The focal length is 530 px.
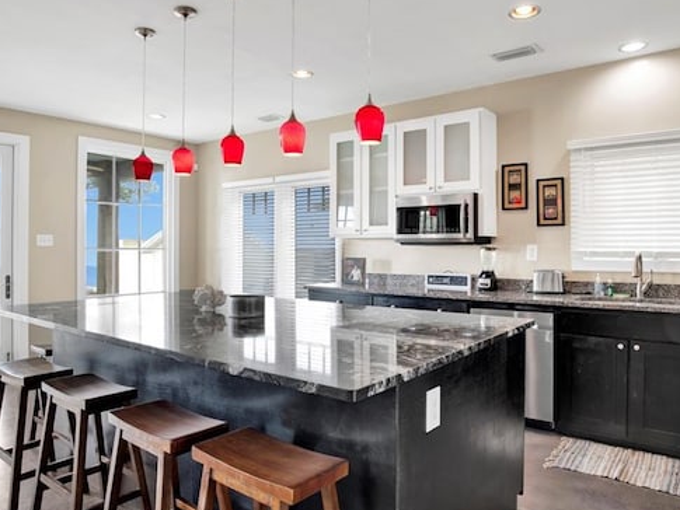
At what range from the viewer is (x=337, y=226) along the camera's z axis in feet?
16.3

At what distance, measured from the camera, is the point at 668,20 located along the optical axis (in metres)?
3.07

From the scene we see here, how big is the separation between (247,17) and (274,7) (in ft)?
0.69

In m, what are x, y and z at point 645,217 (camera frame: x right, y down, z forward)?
(2.10, -0.26, 3.66)

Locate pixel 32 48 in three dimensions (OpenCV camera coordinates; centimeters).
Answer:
(-205, -138, 349)

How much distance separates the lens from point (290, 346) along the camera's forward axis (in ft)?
6.08

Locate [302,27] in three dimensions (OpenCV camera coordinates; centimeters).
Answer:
(-23, -138, 318)

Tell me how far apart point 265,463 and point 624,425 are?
2.62m

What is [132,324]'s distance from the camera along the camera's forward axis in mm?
2300

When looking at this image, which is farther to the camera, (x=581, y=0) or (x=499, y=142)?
(x=499, y=142)

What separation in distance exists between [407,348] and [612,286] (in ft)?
8.38

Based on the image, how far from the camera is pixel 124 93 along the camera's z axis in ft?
14.8

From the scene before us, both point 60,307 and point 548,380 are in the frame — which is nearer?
point 60,307

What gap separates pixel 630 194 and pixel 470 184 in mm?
1101

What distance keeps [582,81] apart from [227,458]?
3.64 meters

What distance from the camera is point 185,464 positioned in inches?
90.6

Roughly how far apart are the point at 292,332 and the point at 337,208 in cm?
292

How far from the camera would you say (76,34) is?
3.26 meters

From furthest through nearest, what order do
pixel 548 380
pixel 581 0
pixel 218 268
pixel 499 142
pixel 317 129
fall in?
pixel 218 268 > pixel 317 129 > pixel 499 142 > pixel 548 380 > pixel 581 0

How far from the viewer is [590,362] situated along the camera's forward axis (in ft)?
11.0

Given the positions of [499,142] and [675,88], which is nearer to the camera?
[675,88]

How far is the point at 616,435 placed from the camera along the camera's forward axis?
3.29 meters

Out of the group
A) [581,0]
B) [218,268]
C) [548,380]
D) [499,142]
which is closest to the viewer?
[581,0]
